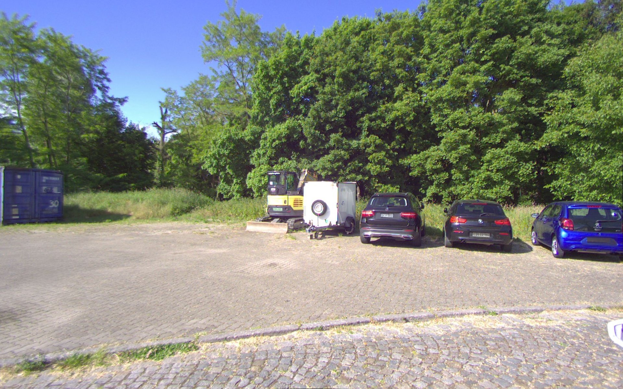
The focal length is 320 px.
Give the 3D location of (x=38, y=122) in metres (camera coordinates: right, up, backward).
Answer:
(-26.53, 6.86, -30.74)

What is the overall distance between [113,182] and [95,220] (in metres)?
15.2

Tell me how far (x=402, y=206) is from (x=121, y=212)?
1660 cm

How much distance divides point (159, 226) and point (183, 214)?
4.94m

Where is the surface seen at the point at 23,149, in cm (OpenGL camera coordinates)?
(-2277, 358, -2503)

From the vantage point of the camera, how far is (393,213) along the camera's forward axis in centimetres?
924

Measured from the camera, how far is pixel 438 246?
944 centimetres

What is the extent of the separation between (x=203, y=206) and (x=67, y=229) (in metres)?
9.00

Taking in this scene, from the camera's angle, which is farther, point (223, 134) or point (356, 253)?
point (223, 134)

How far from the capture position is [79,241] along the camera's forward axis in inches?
394

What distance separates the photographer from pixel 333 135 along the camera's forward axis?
73.0ft

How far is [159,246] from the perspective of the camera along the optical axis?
947 centimetres

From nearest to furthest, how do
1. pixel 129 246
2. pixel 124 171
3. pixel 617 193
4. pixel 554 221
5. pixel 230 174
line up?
pixel 554 221, pixel 129 246, pixel 617 193, pixel 230 174, pixel 124 171

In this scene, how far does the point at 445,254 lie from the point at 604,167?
1349 centimetres

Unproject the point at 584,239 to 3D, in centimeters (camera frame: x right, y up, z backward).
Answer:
(684, -103, -807)

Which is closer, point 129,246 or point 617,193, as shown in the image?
point 129,246

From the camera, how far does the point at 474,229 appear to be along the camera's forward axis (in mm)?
8944

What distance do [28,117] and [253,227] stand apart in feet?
101

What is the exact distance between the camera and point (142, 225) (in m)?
14.1

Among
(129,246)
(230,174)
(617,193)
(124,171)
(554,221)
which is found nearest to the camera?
(554,221)

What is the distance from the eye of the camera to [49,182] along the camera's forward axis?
53.2 feet

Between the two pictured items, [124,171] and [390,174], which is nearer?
[390,174]

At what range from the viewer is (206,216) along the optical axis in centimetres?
1801
